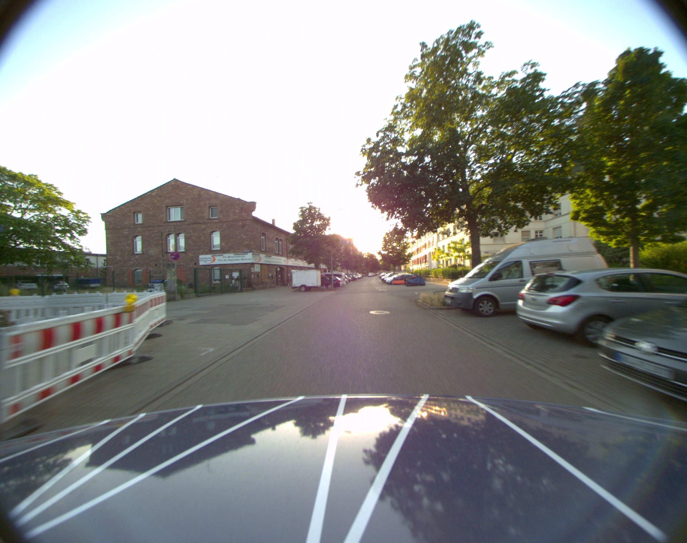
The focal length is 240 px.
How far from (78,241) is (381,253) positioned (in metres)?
46.3

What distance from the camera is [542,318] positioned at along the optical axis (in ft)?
16.9

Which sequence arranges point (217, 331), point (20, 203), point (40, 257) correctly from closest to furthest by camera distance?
1. point (217, 331)
2. point (20, 203)
3. point (40, 257)

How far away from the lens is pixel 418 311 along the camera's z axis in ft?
34.9

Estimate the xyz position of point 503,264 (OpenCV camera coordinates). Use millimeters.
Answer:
(5216, -326, 7932)

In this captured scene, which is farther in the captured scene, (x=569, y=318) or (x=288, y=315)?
(x=288, y=315)

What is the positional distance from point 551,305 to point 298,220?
76.7ft

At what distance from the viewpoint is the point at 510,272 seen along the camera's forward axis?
8.79 m

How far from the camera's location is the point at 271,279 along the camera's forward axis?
1142 inches

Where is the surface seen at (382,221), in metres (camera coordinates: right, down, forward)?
(1.60, -2.23, 10.28)

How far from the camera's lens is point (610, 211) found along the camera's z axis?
11481mm

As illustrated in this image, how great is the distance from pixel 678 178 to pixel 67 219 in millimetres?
58231

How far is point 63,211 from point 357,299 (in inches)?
1627

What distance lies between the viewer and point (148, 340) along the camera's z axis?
6.32 meters

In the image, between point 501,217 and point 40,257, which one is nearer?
point 501,217

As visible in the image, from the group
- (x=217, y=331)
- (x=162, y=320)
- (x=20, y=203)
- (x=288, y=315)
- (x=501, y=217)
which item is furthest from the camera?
(x=20, y=203)

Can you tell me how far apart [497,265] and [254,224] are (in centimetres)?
2326

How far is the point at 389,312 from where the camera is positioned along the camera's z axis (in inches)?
411

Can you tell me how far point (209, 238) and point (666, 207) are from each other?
31383 millimetres

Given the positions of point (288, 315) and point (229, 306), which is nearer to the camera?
point (288, 315)

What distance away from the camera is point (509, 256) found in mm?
8137

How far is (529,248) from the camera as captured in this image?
26.0 feet

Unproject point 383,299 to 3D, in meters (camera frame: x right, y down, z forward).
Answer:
(2.48, 1.62, 15.57)
